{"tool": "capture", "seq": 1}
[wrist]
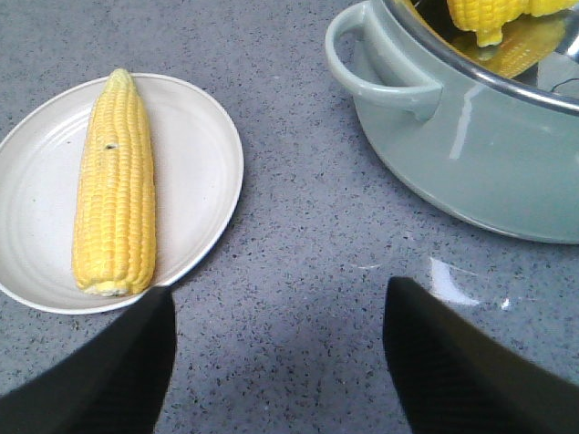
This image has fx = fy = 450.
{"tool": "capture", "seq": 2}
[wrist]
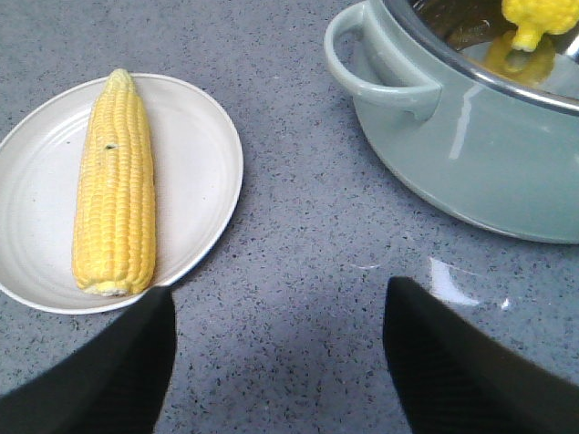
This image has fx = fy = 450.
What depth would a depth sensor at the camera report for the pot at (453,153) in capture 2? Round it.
24 centimetres or so.
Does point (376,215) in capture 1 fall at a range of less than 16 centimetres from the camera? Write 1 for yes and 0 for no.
0
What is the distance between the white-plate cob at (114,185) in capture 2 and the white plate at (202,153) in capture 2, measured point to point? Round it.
Straight line: 8 centimetres.
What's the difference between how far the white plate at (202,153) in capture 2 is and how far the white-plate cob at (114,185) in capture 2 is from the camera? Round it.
About 6 centimetres further away.
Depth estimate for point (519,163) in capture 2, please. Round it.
Depth: 22 centimetres.
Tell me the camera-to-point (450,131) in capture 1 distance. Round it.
Around 23 centimetres.
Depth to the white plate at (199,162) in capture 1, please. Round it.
34 centimetres.
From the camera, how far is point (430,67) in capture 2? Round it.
It's about 21 centimetres away.
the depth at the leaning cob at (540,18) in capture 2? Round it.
It's 28 centimetres away.
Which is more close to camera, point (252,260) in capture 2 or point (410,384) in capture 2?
Point (410,384) in capture 2 is nearer.
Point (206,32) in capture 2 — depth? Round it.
Close to 42 centimetres.
